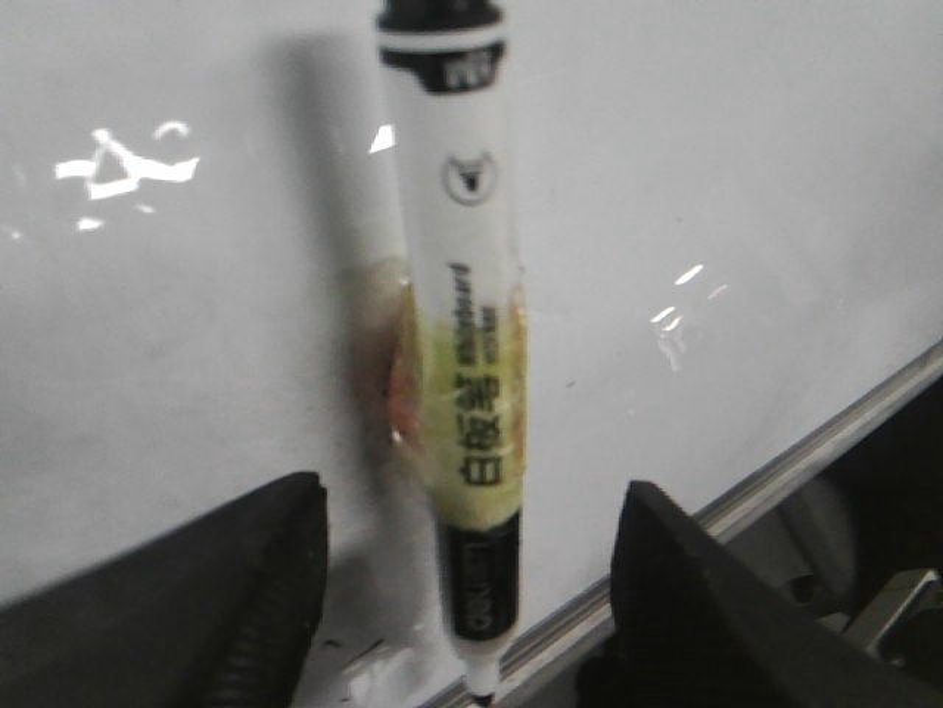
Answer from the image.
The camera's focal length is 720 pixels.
[request] What's the spacing between the jaw tips and the marker at (469, 400)?
(A) 1.8 in
(B) 1.1 in
[reply] B
